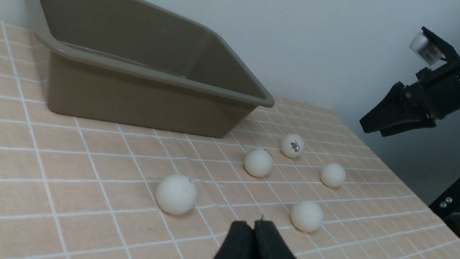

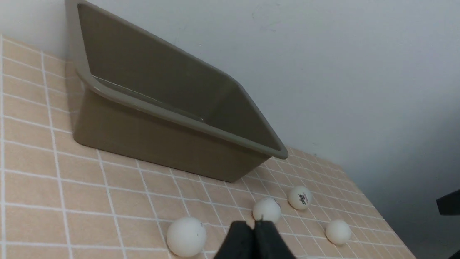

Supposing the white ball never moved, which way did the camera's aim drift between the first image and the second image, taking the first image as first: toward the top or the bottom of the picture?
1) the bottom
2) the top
2
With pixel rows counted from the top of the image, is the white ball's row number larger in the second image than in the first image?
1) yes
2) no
1
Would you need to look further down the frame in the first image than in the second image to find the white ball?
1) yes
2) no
2
